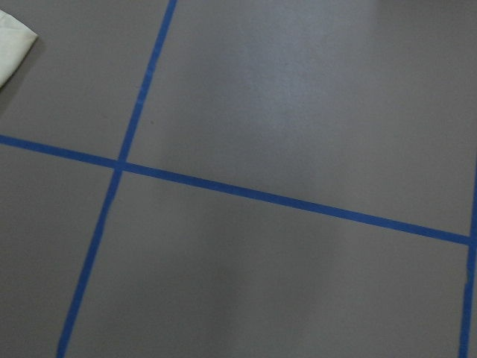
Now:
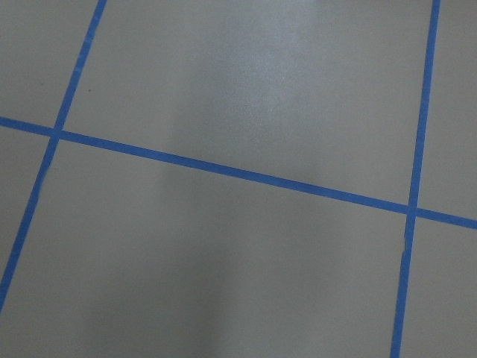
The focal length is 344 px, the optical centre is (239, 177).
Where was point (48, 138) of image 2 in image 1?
[112, 170]
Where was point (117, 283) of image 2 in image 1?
[182, 315]
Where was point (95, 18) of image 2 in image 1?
[156, 51]
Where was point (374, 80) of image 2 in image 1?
[430, 112]
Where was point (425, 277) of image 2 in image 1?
out of view
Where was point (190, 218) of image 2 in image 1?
[252, 250]
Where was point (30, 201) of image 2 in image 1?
[95, 232]
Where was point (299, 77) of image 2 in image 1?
[356, 110]
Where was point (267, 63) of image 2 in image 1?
[324, 95]
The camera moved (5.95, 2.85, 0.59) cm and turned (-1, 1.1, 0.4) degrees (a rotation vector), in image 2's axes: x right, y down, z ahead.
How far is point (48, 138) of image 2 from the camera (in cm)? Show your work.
Match in image 1: (112, 170)
Lens distortion: small
Corrected for the turn = (112, 170) rotated by (1, -1.1, -0.4) degrees = (104, 165)
Parallax in x = 104 - 48 = 56 px
Pixels from centre = 104 - 239 = -135 px
Depth = (focal length * move right - pixels from centre * move ahead) / parallax = (344 * 5.95 - (-135) * 0.59) / 56 = (2046.8 - (-79.65)) / 56 = 2126.45 / 56 = 38.0 cm
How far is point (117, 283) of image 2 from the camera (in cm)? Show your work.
Match in image 1: (182, 315)
Lens distortion: small
Corrected for the turn = (182, 315) rotated by (1, -1.1, -0.4) degrees = (177, 309)
Parallax in x = 177 - 117 = 60 px
Pixels from centre = 177 - 239 = -62 px
Depth = (focal length * move right - pixels from centre * move ahead) / parallax = (344 * 5.95 - (-62) * 0.59) / 60 = (2046.8 - (-36.58)) / 60 = 2083.38 / 60 = 34.7 cm
